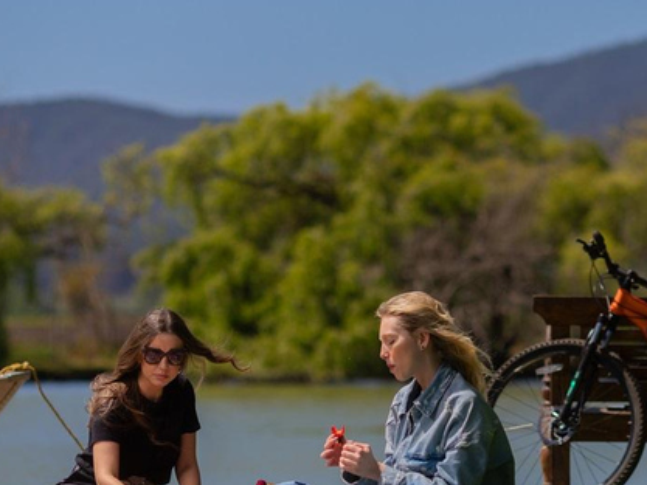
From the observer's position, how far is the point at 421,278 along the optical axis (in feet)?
187

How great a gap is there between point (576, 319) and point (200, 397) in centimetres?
3715

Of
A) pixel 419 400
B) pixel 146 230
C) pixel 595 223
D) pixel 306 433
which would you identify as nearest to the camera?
pixel 419 400

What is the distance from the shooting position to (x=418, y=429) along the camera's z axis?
1142cm

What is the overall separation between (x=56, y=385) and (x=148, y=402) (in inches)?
1796

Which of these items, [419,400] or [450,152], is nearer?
[419,400]

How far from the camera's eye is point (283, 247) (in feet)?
214

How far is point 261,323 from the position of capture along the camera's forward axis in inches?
2474

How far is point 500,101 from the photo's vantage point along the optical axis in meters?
67.4

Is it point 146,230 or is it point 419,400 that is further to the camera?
point 146,230

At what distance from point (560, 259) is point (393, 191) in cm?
729

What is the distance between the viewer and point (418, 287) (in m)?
55.0

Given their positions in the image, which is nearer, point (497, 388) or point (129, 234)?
point (497, 388)

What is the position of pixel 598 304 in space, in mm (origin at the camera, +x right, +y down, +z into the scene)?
(1390, 314, 15584)

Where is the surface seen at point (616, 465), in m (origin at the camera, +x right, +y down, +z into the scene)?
(1.47, 1.12, 15.43)

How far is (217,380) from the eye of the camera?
59412mm

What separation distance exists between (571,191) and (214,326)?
9749 mm

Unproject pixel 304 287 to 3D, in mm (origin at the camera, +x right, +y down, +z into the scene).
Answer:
(-364, 880, 60370)

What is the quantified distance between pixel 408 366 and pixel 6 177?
170ft

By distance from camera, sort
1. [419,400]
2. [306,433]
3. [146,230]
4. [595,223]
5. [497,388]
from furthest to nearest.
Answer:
[146,230]
[595,223]
[306,433]
[497,388]
[419,400]

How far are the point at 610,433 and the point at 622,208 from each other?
41018 millimetres

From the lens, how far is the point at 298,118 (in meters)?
66.5

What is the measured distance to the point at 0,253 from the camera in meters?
58.0
